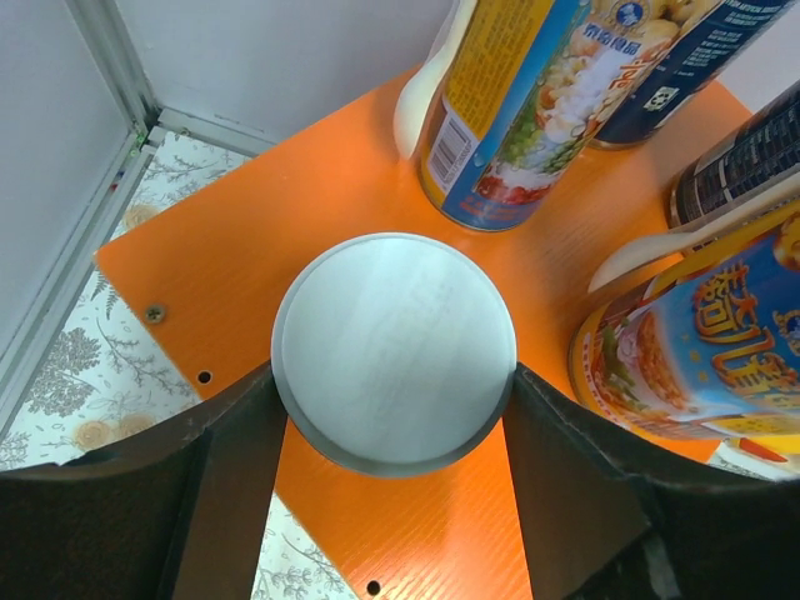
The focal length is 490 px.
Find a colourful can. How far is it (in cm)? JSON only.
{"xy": [543, 69], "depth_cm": 14.3}
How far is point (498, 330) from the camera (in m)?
0.132
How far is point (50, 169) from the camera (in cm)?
48.6
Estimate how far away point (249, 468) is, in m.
0.108
